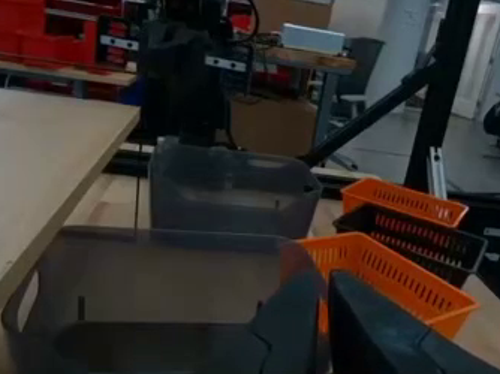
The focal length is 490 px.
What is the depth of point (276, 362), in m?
0.064
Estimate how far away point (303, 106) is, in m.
2.686
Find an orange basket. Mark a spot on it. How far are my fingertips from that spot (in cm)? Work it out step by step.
Where the fingertips would meet: pixel (328, 296), depth: about 11.0 cm
Orange basket: pixel (348, 252), depth: about 52.1 cm
Ahead = object depth - fingertip depth = 52.1 - 11.0 = 41.1 cm
Right of the fingertips: about 5.9 cm
Down from the fingertips: about 2.4 cm
Distance = sqrt(ahead^2 + right^2 + down^2) = sqrt(41.1^2 + 5.9^2 + 2.4^2) = 41.6 cm
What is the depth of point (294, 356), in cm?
6.6
